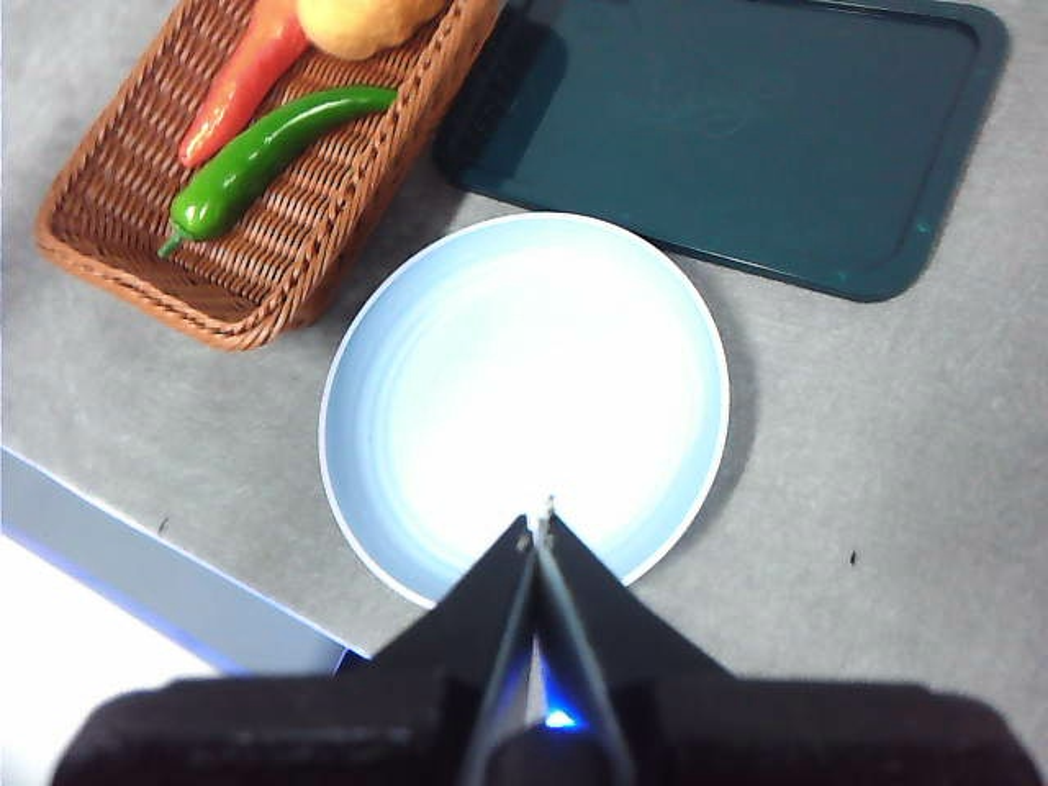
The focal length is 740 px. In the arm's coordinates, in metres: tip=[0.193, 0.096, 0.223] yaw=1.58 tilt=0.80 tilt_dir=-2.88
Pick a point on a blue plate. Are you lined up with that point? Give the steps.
Blue plate: at (524, 402)
Where the gripper would land if lowered straight down: (658, 652)
Gap right in the picture ≈ -0.059 m
Gap up in the picture ≈ 0.117 m
Picture right, in the arm's axes = (cos(yaw), sin(yaw)) = (cos(1.58), sin(1.58)) = (-0.009, 1.000)
Picture up, in the arm's axes = (-sin(yaw), cos(yaw)) = (-1.000, -0.009)
Move = gap right × picture right + gap up × picture up = -0.059 × (-0.009, 1.000) + 0.117 × (-1.000, -0.009) = (-0.116, -0.060) m
New position = tip + move = (0.193, 0.096) + (-0.116, -0.060) = (0.077, 0.036) m
Length of the move = √((-0.116)² + (-0.060)²) = 0.131 m
Lined up (within 0.02 m)? 0.131 ≥ 0.02, so no
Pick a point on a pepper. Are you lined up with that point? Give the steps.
Pepper: at (264, 151)
Where the gripper would land if lowered straight down: (658, 652)
Gap right in the picture ≈ -0.206 m
Gap up in the picture ≈ 0.269 m
Picture right, in the arm's axes = (cos(yaw), sin(yaw)) = (cos(1.58), sin(1.58)) = (-0.009, 1.000)
Picture up, in the arm's axes = (-sin(yaw), cos(yaw)) = (-1.000, -0.009)
Move = gap right × picture right + gap up × picture up = -0.206 × (-0.009, 1.000) + 0.269 × (-1.000, -0.009) = (-0.267, -0.208) m
New position = tip + move = (0.193, 0.096) + (-0.267, -0.208) = (-0.074, -0.112) m
Length of the move = √((-0.267)² + (-0.208)²) = 0.338 m
Lined up (within 0.02 m)? 0.338 ≥ 0.02, so no
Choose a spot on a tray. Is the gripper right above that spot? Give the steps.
Tray: at (737, 133)
Where the gripper would land if lowered straight down: (658, 652)
Gap right in the picture ≈ 0.054 m
Gap up in the picture ≈ 0.246 m
Picture right, in the arm's axes = (cos(yaw), sin(yaw)) = (cos(1.58), sin(1.58)) = (-0.009, 1.000)
Picture up, in the arm's axes = (-sin(yaw), cos(yaw)) = (-1.000, -0.009)
Move = gap right × picture right + gap up × picture up = 0.054 × (-0.009, 1.000) + 0.246 × (-1.000, -0.009) = (-0.246, 0.052) m
New position = tip + move = (0.193, 0.096) + (-0.246, 0.052) = (-0.053, 0.148) m
Length of the move = √((-0.246)² + 0.052²) = 0.251 m
Lined up (within 0.02 m)? 0.251 ≥ 0.02, so no
